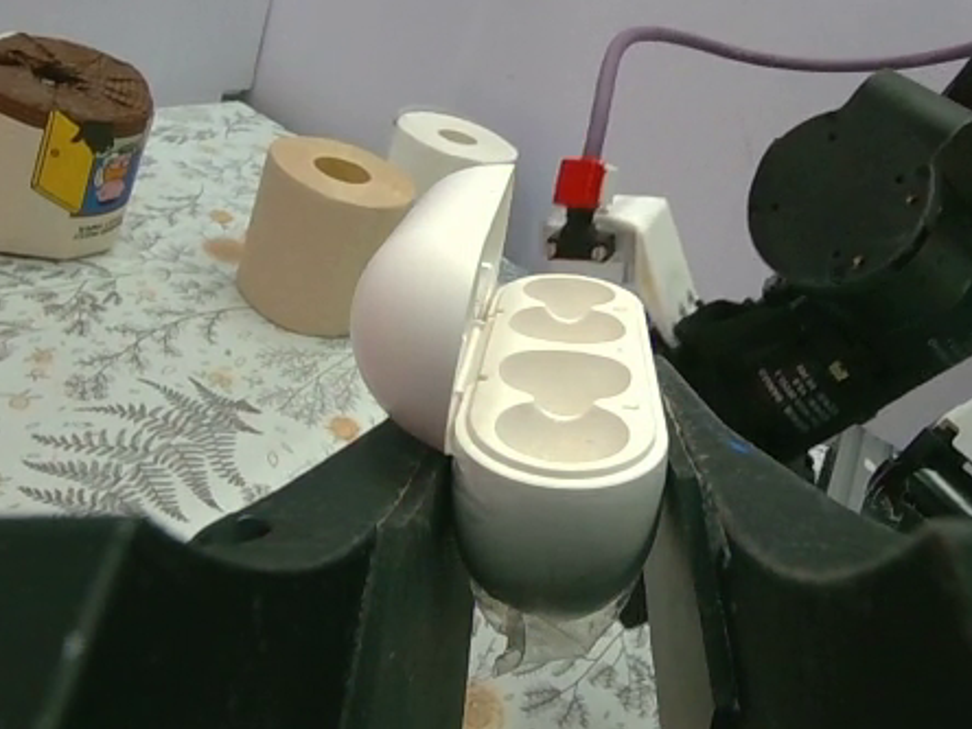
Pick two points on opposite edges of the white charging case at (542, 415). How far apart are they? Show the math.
True size ≈ 5.4 cm
Edges: (422, 198), (633, 579)
Apparent size = √((633 - 422)² + (579 - 198)²) = 436 px
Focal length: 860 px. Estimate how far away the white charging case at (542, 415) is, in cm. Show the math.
Depth = focal length × true size / apparent size = 860 × 5.4 / 436 = 10.7 cm
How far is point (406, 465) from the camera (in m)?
0.09
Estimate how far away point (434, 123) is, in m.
0.79
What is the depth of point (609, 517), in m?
0.09
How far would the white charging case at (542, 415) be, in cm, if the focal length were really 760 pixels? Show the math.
Depth = focal length × true size / apparent size = 760 × 5.4 / 436 = 9.4 cm
